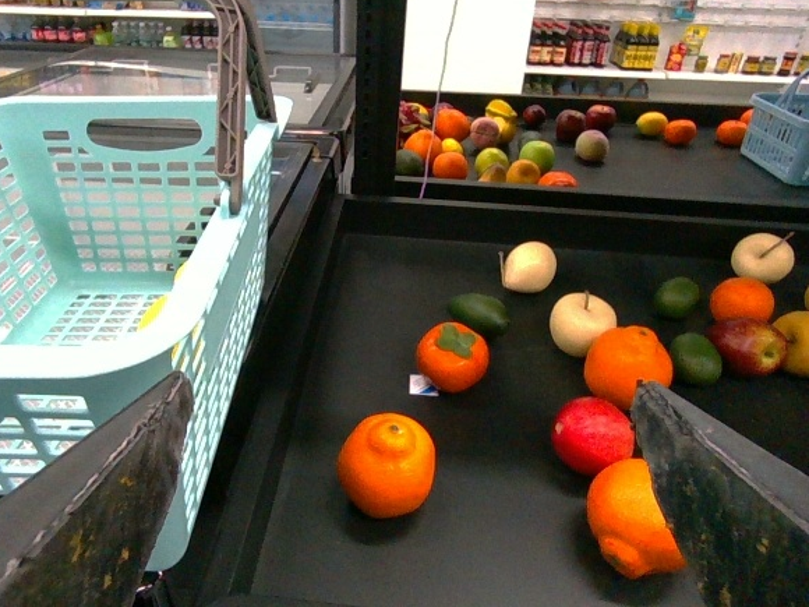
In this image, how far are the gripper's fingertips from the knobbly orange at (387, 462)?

~414 mm

